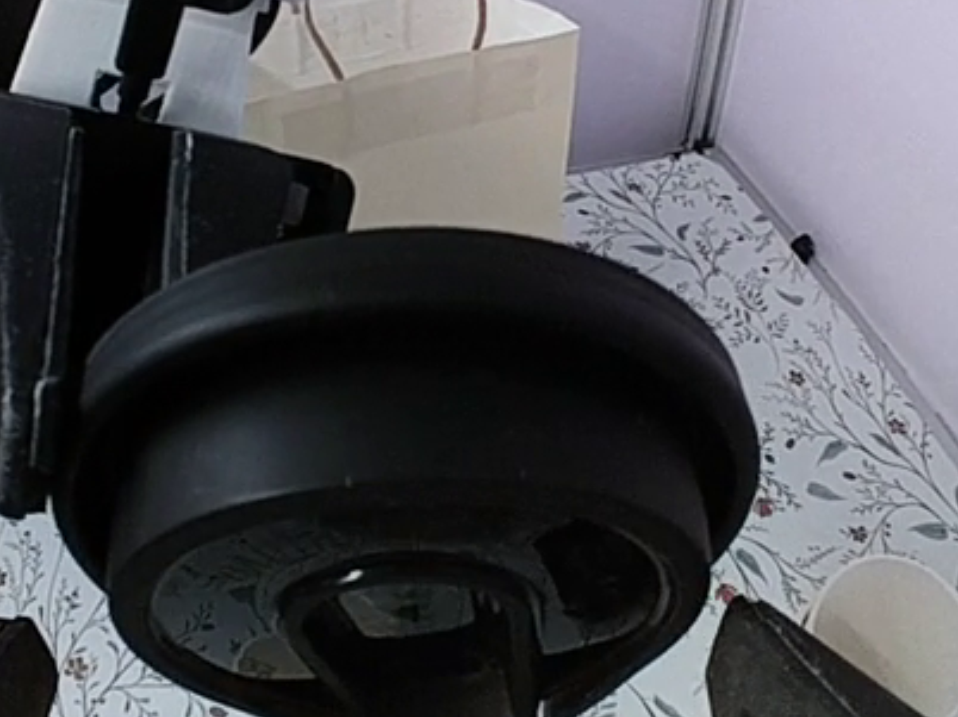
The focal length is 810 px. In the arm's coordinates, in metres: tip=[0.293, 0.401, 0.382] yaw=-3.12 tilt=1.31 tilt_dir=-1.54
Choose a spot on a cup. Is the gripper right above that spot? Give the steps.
Cup: pixel (890, 615)
Where the gripper would land: (376, 667)
Offset right in the picture ≈ 0.234 m
Offset up in the picture ≈ 0.078 m
Picture right, in the arm's axes = (cos(yaw), sin(yaw)) = (cos(-3.12), sin(-3.12)) = (-1.000, -0.022)
Picture up, in the arm's axes = (-sin(yaw), cos(yaw)) = (0.022, -1.000)
Move = offset right · picture right + offset up · picture up = 0.234 · (-1.000, -0.022) + 0.078 · (0.022, -1.000) = (-0.232, -0.083) m
Target = tip + move = (0.293, 0.401) + (-0.232, -0.083) = (0.061, 0.318) m
Distance to move = √((-0.232)² + (-0.083)²) = 0.246 m
Lined up (within 0.02 m)? 0.246 ≥ 0.02, so no
